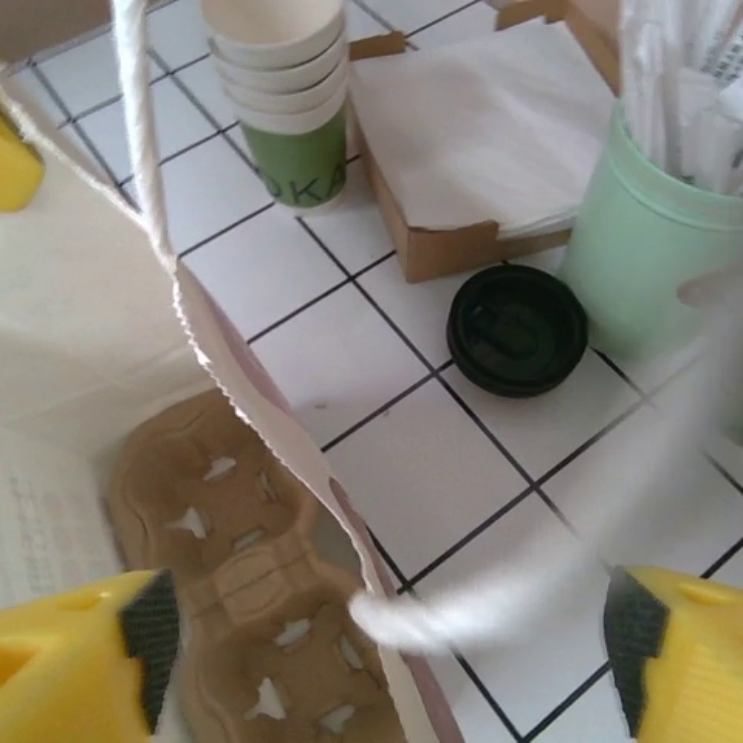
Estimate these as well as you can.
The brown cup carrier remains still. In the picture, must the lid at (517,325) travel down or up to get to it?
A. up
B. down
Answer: B. down
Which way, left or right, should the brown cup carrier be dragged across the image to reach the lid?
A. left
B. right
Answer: B. right
